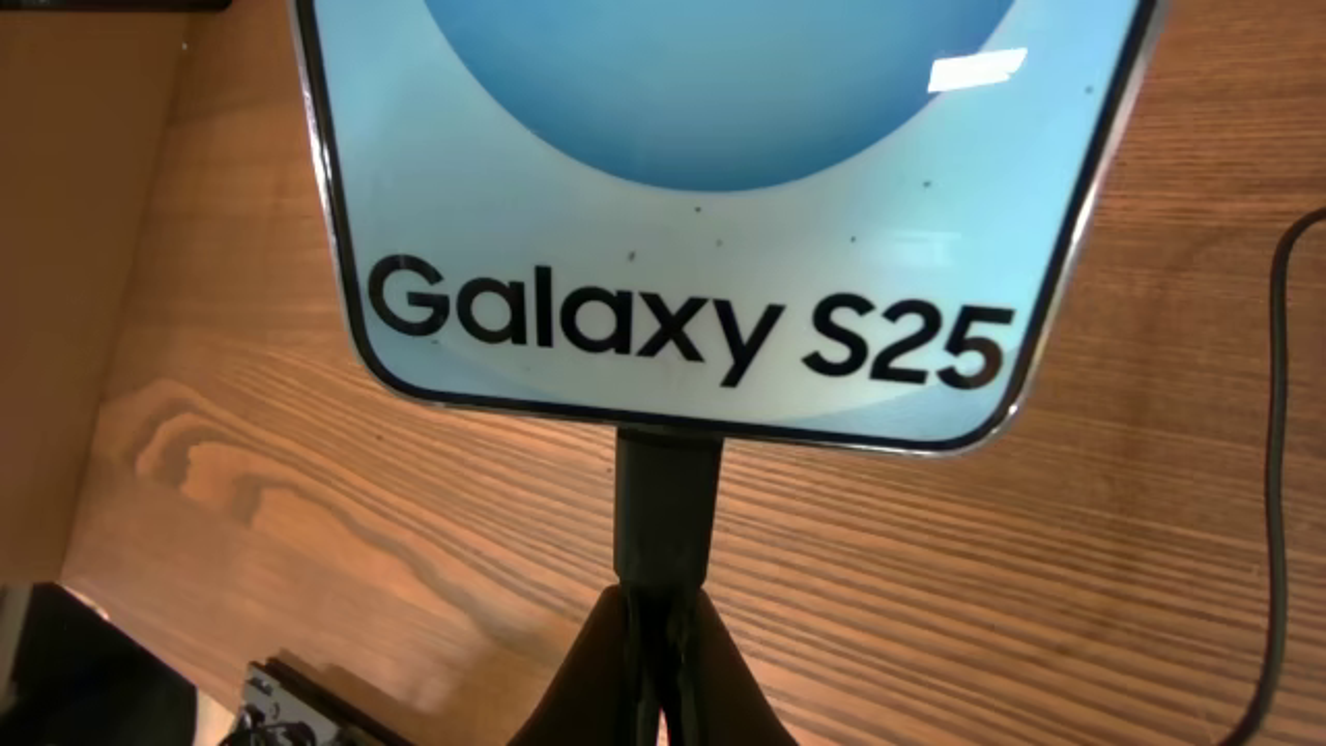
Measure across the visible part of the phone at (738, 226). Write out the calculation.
True size ≈ 7.1 cm
Opposite edges: (330, 226), (1084, 226)
Apparent size = 1084 - 330 = 754 px
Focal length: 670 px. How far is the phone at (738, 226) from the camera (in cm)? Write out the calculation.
Depth = focal length × true size / apparent size = 670 × 7.1 / 754 = 6.3 cm
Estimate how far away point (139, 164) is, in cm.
72.8
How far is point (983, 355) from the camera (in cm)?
6.4
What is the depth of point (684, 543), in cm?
8.4
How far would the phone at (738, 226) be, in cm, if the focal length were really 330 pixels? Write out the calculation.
Depth = focal length × true size / apparent size = 330 × 7.1 / 754 = 3.1 cm
